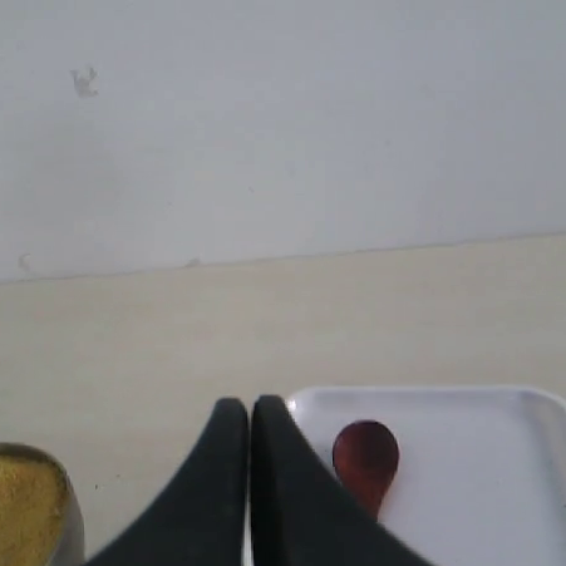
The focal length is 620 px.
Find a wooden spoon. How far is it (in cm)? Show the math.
Position in the image: (367, 463)
Edges: (332, 453), (394, 477)
Apparent size = √((394 - 332)² + (477 - 453)²) = 66 px
True size ≈ 4.0 cm
Distance = focal length · true size / apparent size = 620 · 4.0 / 66 = 37.6 cm
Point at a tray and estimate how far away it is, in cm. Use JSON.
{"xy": [481, 528], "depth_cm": 34.9}
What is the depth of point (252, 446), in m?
0.095
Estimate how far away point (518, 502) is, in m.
0.362
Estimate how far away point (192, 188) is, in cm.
68.4
